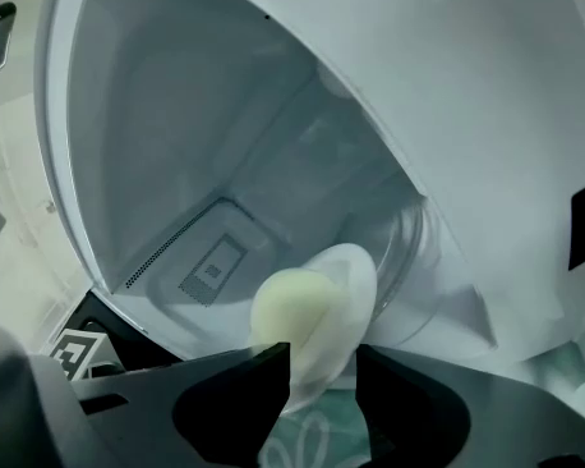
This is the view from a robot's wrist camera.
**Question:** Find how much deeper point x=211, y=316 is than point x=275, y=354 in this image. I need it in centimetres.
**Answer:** I'd say 18.6 cm.

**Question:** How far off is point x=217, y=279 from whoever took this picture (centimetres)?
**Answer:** 30.6 cm.

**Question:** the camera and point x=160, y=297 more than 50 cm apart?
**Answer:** no

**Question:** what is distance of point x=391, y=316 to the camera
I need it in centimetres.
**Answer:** Somewhere near 9.5 cm.

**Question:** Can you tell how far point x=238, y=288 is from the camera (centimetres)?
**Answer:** Roughly 31.2 cm.

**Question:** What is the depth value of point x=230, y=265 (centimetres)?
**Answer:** 33.2 cm or so.

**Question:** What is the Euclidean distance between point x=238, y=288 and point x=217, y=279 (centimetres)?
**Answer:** Somewhere around 3.6 cm.

